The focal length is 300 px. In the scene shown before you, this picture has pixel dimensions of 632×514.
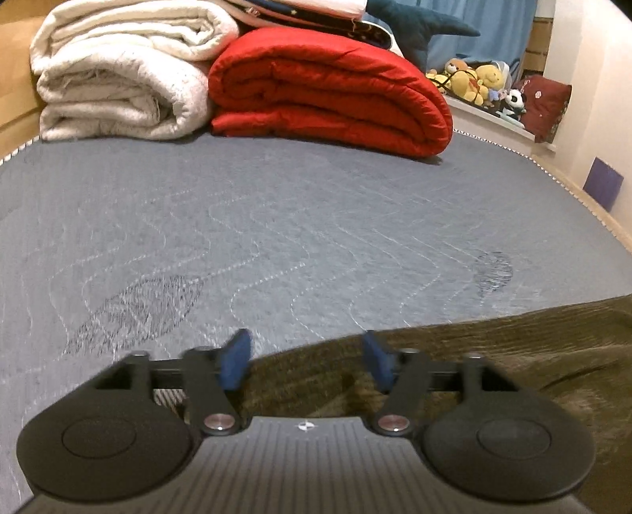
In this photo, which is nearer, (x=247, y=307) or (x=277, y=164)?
(x=247, y=307)

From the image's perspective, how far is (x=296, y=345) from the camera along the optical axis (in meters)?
0.219

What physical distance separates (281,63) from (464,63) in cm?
135.8

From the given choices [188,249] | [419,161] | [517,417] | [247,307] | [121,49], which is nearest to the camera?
[517,417]

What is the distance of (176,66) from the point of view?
1.570ft

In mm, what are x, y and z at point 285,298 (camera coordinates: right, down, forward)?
(-27, 36, 259)

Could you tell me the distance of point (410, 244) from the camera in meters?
0.369

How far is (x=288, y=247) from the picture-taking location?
0.320m

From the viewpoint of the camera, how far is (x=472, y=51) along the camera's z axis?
1.362 m

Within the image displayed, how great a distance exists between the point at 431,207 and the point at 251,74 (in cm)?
44.0

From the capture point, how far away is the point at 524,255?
40.9cm

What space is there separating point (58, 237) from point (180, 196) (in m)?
0.183

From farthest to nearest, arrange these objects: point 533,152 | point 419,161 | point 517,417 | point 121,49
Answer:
point 533,152, point 419,161, point 121,49, point 517,417

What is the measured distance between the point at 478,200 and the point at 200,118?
616 mm

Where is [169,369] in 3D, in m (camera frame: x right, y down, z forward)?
(-0.048, 0.037, 0.083)

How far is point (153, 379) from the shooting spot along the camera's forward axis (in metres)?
0.076

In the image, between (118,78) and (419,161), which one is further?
(419,161)

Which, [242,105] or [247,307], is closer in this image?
[247,307]

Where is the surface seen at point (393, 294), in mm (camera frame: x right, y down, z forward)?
(77, 37, 287)

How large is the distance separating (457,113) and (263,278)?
4.046 feet

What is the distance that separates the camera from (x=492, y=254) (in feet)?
1.288

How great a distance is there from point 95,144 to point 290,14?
547 millimetres

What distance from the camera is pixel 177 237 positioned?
0.987 ft
